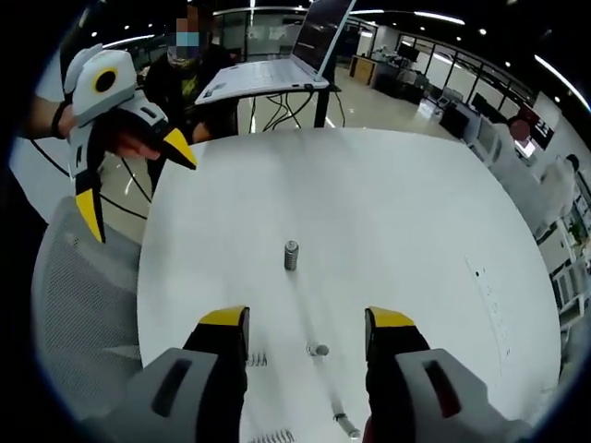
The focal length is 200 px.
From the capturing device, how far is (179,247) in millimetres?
255

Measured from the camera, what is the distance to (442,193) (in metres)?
0.392

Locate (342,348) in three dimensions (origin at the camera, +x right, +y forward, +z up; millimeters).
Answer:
(47, 200, -149)

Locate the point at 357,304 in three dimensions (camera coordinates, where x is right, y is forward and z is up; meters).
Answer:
(0.071, 0.235, -0.103)

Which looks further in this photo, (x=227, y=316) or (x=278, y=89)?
(x=278, y=89)

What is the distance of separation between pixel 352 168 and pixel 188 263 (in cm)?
35.5

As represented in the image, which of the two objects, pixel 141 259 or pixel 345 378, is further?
pixel 141 259

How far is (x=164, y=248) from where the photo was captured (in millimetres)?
251

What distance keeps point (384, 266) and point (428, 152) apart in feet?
1.542

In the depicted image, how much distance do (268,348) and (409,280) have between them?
221mm

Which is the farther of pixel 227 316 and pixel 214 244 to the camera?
pixel 214 244

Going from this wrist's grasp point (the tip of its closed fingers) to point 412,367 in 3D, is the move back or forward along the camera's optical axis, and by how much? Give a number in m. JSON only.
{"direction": "back", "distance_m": 0.079}

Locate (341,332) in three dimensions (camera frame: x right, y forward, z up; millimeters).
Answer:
(47, 212, -132)

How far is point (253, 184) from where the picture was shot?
1.120 feet

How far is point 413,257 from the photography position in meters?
0.281

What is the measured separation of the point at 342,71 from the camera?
4.456 meters

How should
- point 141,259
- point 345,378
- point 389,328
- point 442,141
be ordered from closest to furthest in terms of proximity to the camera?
point 389,328
point 345,378
point 141,259
point 442,141

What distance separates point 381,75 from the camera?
129.08 inches

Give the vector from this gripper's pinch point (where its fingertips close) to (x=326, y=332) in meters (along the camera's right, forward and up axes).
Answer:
(0.024, 0.086, -0.069)

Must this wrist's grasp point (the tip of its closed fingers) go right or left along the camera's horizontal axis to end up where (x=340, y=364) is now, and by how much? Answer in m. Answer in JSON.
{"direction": "right", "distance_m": 0.040}

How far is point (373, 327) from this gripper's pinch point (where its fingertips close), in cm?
5.4

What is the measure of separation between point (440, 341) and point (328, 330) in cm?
18.2

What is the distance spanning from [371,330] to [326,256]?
0.192m

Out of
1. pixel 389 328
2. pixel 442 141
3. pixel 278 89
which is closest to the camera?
pixel 389 328

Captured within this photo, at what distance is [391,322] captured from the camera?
8.2 centimetres

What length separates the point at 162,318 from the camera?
7.53 inches

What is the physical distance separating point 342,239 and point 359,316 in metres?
0.117
